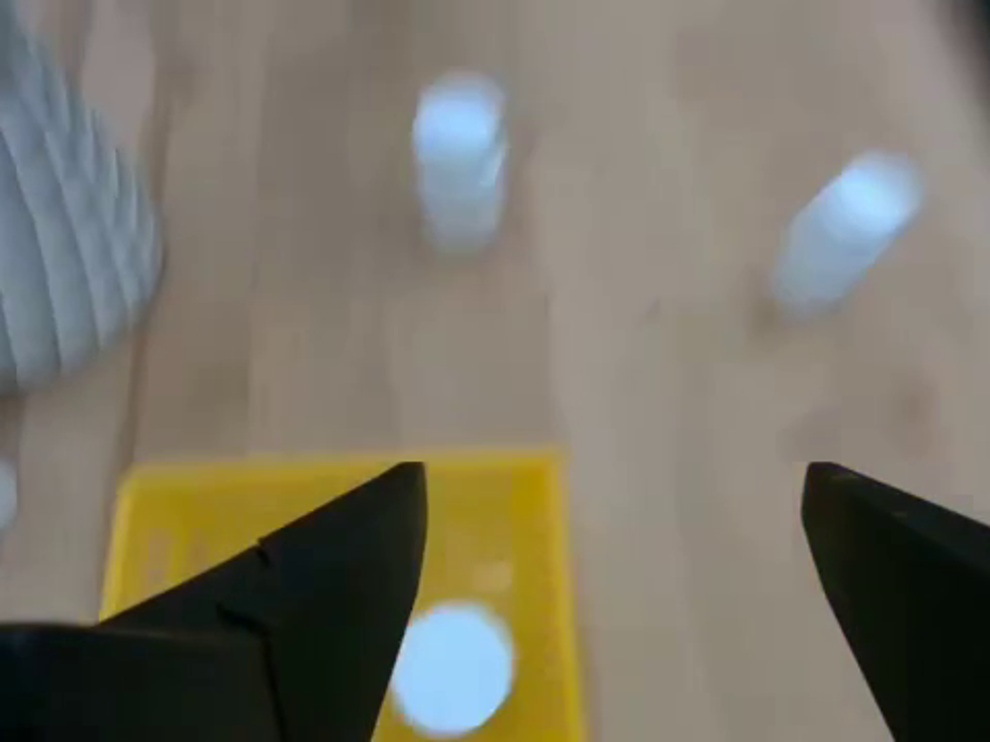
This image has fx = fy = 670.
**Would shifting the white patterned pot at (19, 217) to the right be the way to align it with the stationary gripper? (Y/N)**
Y

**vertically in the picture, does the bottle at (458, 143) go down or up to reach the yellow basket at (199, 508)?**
down

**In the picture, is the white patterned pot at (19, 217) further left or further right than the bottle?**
left

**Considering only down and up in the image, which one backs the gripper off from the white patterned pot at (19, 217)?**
down

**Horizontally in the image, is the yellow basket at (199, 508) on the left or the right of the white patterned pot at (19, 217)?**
right

